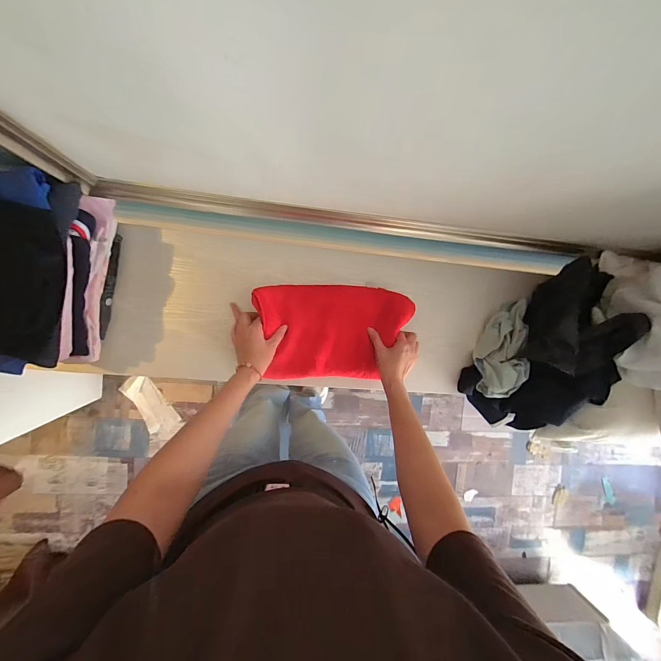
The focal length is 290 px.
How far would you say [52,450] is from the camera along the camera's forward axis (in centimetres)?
116.0

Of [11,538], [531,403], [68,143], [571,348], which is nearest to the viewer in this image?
[68,143]

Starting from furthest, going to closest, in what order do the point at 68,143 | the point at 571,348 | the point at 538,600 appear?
the point at 538,600
the point at 571,348
the point at 68,143

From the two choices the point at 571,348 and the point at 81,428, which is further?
the point at 81,428

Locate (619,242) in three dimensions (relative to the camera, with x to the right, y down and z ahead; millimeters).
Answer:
(526, -160, 536)

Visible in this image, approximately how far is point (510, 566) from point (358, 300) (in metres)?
1.708

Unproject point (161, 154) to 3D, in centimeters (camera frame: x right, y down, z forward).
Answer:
(-27.0, -28.1, 46.9)

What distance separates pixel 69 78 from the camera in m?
0.342

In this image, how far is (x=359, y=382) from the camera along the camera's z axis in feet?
4.367

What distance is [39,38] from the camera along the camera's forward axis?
1.001ft

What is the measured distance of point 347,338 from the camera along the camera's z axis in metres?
0.597

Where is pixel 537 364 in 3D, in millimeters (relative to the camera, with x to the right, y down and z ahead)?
(405, 66, 574)

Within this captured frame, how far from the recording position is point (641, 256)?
0.510 m

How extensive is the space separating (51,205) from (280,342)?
39.0 cm

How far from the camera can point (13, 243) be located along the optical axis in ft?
1.313

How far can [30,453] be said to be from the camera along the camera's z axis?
3.750 feet

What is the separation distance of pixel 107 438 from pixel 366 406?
1087 mm

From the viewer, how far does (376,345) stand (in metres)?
0.581

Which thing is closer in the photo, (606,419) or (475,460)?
(606,419)

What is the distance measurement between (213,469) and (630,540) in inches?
88.51

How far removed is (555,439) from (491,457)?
0.947 m

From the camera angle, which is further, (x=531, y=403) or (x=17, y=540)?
(x=17, y=540)

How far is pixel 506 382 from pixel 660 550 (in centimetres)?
200.0
